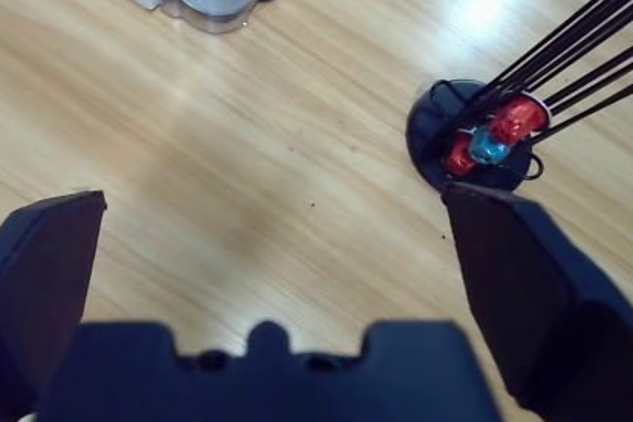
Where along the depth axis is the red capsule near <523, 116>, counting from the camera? I'd estimate 291 millimeters.
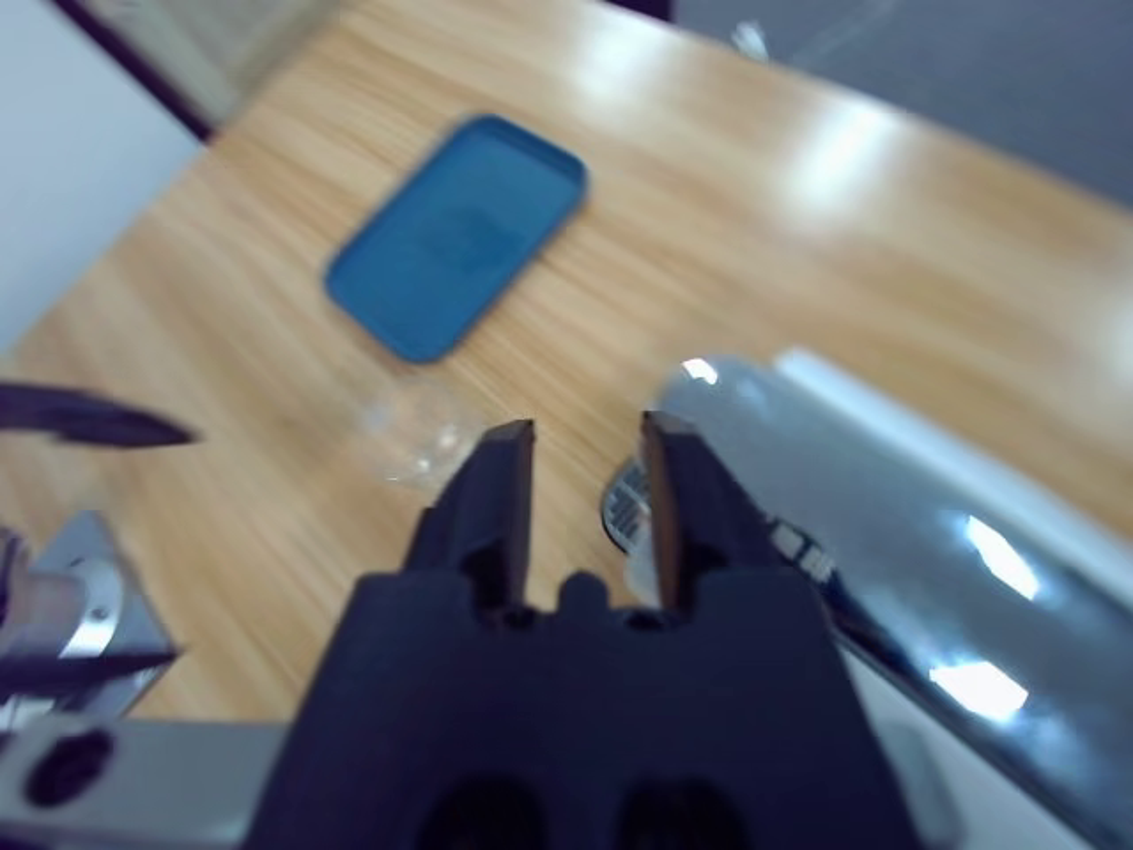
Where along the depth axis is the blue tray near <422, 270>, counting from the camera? I'd estimate 470 millimeters.
